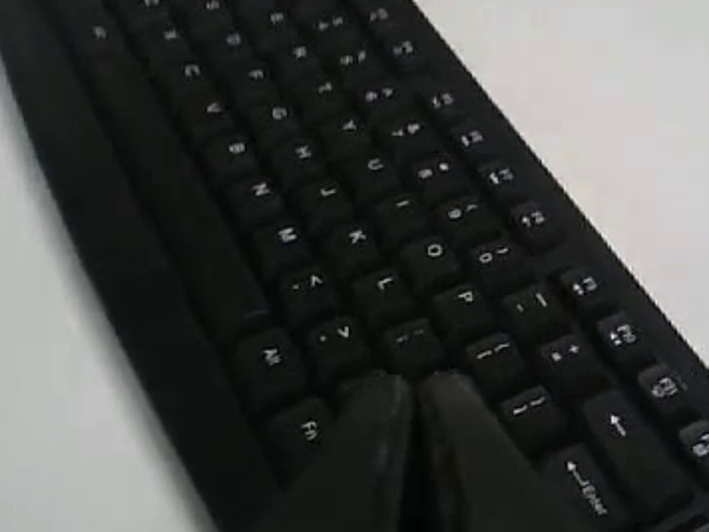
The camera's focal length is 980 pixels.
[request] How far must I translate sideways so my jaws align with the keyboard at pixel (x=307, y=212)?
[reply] 2.8cm left or so.
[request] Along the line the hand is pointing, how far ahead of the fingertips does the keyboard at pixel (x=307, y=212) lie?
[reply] 18.1cm in the pointing direction.
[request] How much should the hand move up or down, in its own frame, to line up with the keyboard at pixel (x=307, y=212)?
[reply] Shift 2.8cm down.
